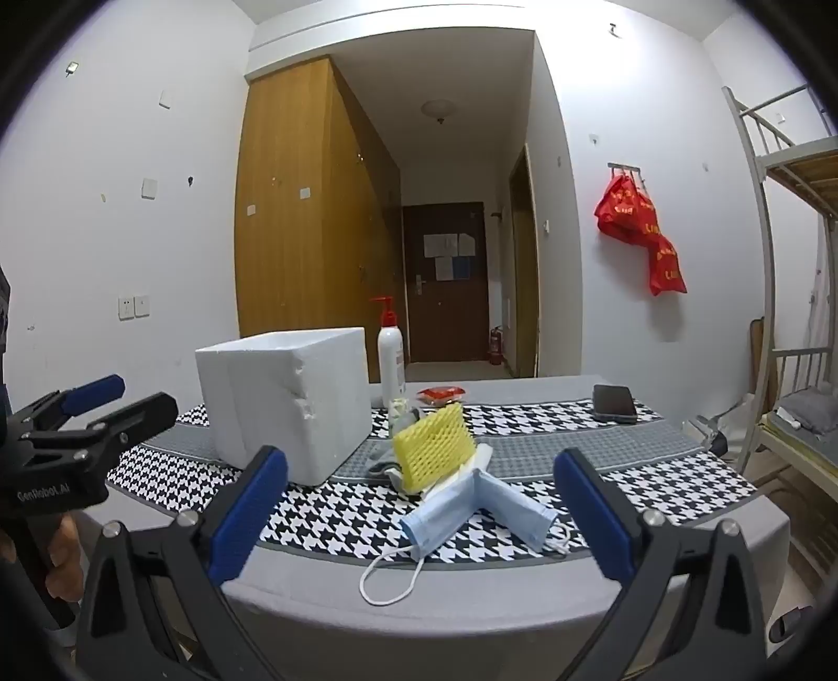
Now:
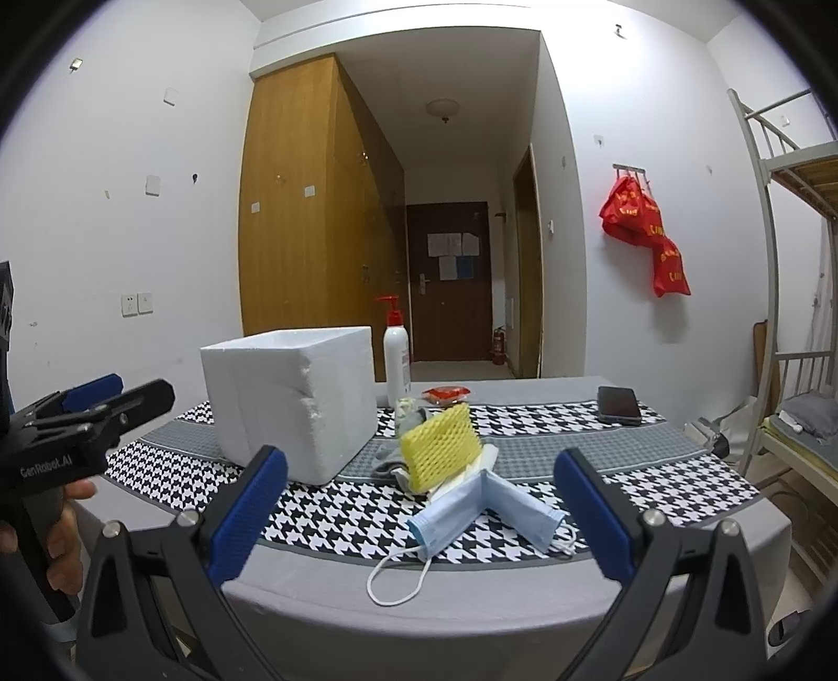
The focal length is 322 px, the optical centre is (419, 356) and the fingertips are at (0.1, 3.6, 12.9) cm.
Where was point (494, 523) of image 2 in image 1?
[487, 522]
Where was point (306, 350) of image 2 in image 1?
[299, 351]
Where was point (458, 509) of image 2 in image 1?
[450, 508]
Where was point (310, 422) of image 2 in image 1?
[304, 423]
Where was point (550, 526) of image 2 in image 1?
[543, 525]
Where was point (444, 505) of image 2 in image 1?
[437, 504]
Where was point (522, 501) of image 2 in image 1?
[516, 500]
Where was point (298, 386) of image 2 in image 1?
[292, 387]
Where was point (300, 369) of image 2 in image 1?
[293, 370]
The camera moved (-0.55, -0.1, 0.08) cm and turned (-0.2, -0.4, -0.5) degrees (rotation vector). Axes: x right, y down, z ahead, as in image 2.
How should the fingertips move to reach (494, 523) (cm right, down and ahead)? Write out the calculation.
Match in image 1: (487, 522)
Lens distortion: too large to triangulate
Estimated depth ≈ 26.7 cm
Right of the camera ≈ 7.0 cm
Down from the camera ≈ 15.6 cm
Offset = (right, down, depth) - fingertips = (7.0, 15.6, 26.7) - (0.1, 3.6, 12.9) = (6.9, 12.0, 13.8) cm
Between the fingers? no
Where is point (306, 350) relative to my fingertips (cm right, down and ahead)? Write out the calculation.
Match in image 1: (299, 351)
Lens distortion: small
Without the rotation = (299, 351) rotated by (0.2, 0.4, 0.5) degrees = (302, 349)
Shift in x = 302 - 306 = -4 px, too small to triangulate
Estimated depth ≈ 30.7 cm
Right of the camera ≈ -11.3 cm
Down from the camera ≈ -0.6 cm
Offset = (right, down, depth) - fingertips = (-11.3, -0.6, 30.7) - (0.1, 3.6, 12.9) = (-11.4, -4.2, 17.8) cm
Between the fingers? no
